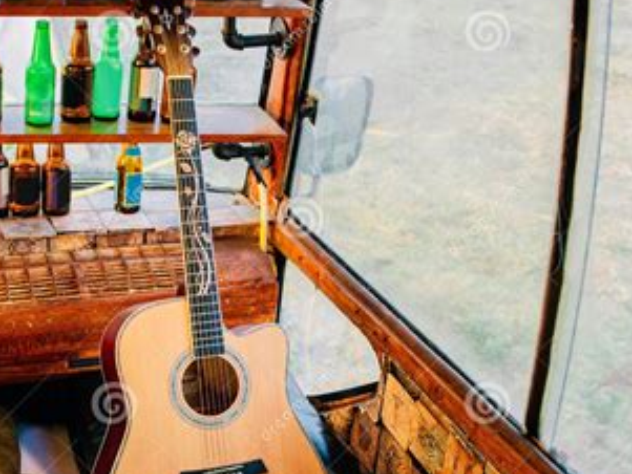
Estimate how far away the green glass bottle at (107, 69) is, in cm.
283.6
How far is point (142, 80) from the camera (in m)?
2.842
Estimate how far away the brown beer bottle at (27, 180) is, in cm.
301.6
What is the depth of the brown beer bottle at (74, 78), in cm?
279.7
